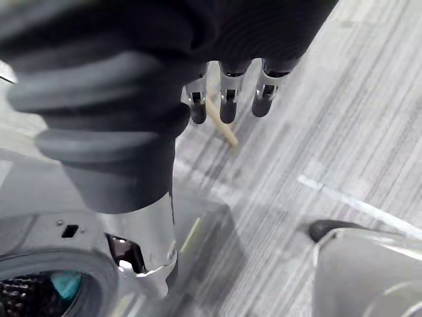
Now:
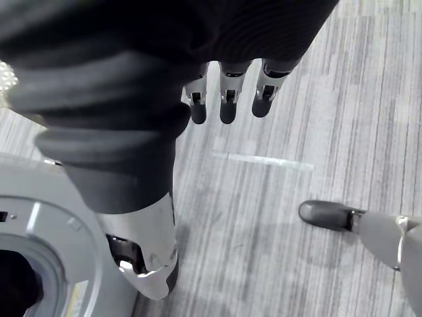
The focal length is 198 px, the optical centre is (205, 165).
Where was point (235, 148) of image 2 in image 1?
[336, 183]
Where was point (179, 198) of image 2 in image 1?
[242, 218]
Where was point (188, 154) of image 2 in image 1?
[269, 168]
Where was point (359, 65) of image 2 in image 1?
out of view
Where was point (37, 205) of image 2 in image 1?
hidden
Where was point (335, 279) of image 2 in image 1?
out of view
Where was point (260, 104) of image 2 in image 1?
on the gripper
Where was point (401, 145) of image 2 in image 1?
out of view
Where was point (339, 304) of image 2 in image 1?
out of view
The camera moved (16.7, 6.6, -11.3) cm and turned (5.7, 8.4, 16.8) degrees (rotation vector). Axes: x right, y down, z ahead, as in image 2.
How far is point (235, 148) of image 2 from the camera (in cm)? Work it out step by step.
Same point in image 1: (336, 183)
Lens distortion: small
Without the rotation = (336, 183) rotated by (-5.7, -8.4, -16.8) degrees = (301, 169)
Parallax in x = 301 - 235 = 66 px
Pixels from centre = 301 - 205 = 96 px
Depth = (focal length · move right - pixels from centre · move ahead) / parallax = (198 · 16.7 - 96 · (-11.3)) / 66 = (3306.6 - (-1084.8)) / 66 = 4391.4 / 66 = 66.5 cm
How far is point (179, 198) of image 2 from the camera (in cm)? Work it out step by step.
Same point in image 1: (242, 218)
Lens distortion: small
Without the rotation = (242, 218) rotated by (-5.7, -8.4, -16.8) degrees = (230, 229)
Parallax in x = 230 - 179 = 51 px
Pixels from centre = 230 - 205 = 25 px
Depth = (focal length · move right - pixels from centre · move ahead) / parallax = (198 · 16.7 - 25 · (-11.3)) / 51 = (3306.6 - (-282.5)) / 51 = 3589.1 / 51 = 70.4 cm
